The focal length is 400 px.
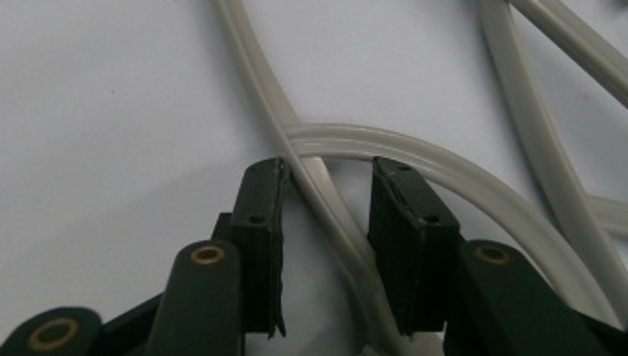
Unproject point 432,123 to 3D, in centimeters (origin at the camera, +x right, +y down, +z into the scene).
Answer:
(3.7, -1.7, 12.6)

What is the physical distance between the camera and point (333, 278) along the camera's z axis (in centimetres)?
10.7

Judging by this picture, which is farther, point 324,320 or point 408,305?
point 324,320

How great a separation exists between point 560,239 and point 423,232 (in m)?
0.045

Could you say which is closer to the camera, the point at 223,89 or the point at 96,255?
the point at 96,255

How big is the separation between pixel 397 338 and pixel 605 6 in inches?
5.93

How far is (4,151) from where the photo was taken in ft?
0.338

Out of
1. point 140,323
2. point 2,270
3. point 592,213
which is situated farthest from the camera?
point 592,213

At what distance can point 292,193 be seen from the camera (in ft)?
0.358

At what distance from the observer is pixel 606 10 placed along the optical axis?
153mm

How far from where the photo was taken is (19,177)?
0.333 ft

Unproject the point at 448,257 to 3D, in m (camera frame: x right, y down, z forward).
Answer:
(0.023, 0.014, 0.072)

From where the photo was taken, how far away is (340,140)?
99 mm

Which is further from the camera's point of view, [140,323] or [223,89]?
[223,89]

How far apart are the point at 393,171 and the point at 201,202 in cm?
5.3

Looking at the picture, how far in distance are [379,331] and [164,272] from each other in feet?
0.179

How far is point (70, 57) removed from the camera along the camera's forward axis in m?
0.115

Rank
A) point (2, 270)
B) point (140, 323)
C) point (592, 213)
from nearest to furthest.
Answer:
point (140, 323), point (2, 270), point (592, 213)

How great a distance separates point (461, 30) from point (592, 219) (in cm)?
7.2

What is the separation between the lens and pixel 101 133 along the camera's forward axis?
0.109m

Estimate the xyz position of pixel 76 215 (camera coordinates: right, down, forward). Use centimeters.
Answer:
(-6.3, 1.0, 10.1)

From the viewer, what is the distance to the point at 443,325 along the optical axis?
0.251 feet

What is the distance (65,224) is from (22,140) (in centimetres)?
2.8
